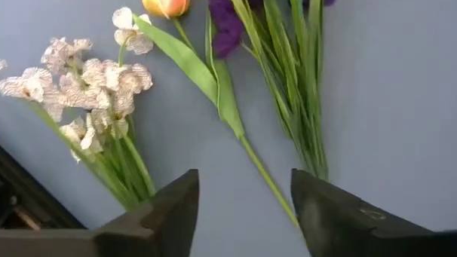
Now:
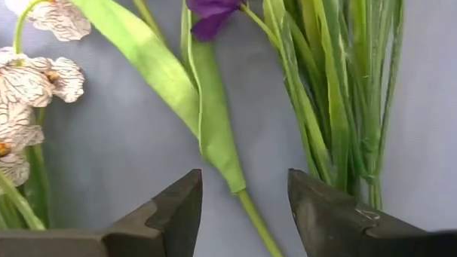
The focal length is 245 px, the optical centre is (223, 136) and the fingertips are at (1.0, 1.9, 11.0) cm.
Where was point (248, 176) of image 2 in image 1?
[245, 126]
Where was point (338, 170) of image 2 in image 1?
[295, 122]
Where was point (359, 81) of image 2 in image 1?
[303, 75]
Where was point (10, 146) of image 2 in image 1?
[123, 114]
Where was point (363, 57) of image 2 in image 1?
[303, 63]
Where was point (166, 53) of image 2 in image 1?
[199, 62]
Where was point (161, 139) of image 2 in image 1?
[196, 108]
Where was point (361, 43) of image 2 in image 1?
[302, 56]
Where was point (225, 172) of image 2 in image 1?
[232, 125]
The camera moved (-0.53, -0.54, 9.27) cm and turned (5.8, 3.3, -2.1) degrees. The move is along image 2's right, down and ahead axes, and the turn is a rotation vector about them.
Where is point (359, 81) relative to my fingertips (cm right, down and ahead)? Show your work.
Match in image 1: (303, 75)
Lens distortion: small
Without the rotation = (303, 75) rotated by (-5.8, -3.3, 2.1) degrees = (288, 104)
Shift in x = 288 − 359 = -71 px
Pixels from centre = 288 − 223 = 65 px
Depth = (focal length × move right − pixels from centre × move ahead) ÷ shift = (245 × (-0.53) − 65 × 9.27) ÷ (-71) = (-129.85 − 602.55) ÷ (-71) = -732.4 ÷ (-71) = 10.3 cm
Right of the camera = (x − centre x) × depth ÷ focal length = (359 − 223) × 10.3 ÷ 245 = 5.7 cm
Down from the camera = (y − centre y) × depth ÷ focal length = (81 − 136) × 10.3 ÷ 245 = -2.3 cm
Offset = (right, down, depth) − fingertips = (5.7, -2.3, 10.3) − (1.0, 1.9, 11.0) = (4.7, -4.2, -0.7) cm
Would the fingertips close on that exact spot? no
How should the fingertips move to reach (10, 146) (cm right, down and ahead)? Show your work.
Match in image 1: (123, 114)
Lens distortion: small
Without the rotation = (123, 114) rotated by (-5.8, -3.3, 2.1) degrees = (107, 135)
Shift in x = 107 − 10 = 97 px
Pixels from centre = 107 − 223 = -116 px
Depth = (focal length × move right − pixels from centre × move ahead) ÷ shift = (245 × (-0.53) − (-116) × 9.27) ÷ 97 = (-129.85 − (-1075.32)) ÷ 97 = 945.47 ÷ 97 = 9.7 cm
Right of the camera ≈ -8.6 cm
Down from the camera ≈ 0.4 cm
Offset = (right, down, depth) − fingertips = (-8.6, 0.4, 9.7) − (1.0, 1.9, 11.0) = (-9.6, -1.5, -1.3) cm
Would the fingertips close on that exact spot? no
